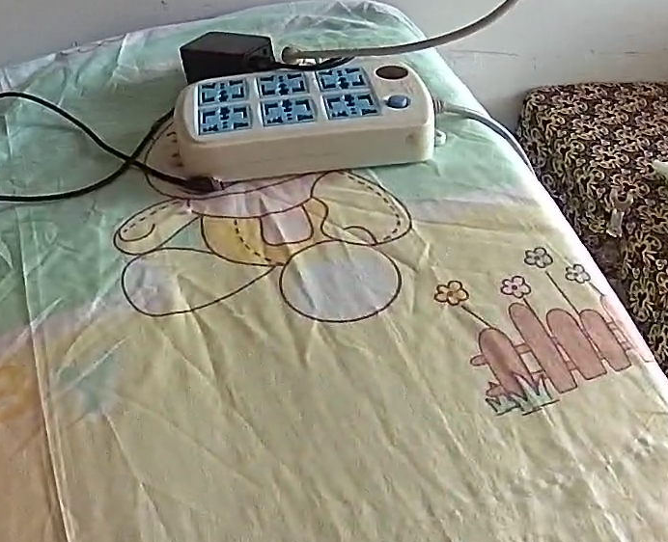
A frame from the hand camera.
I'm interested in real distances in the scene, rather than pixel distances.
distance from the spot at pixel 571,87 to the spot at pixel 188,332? Around 62.9 cm.
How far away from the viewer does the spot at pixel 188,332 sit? Around 37.0 cm.
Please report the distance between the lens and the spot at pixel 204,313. Around 38.0 cm.
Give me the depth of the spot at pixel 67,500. Around 29.5 cm.
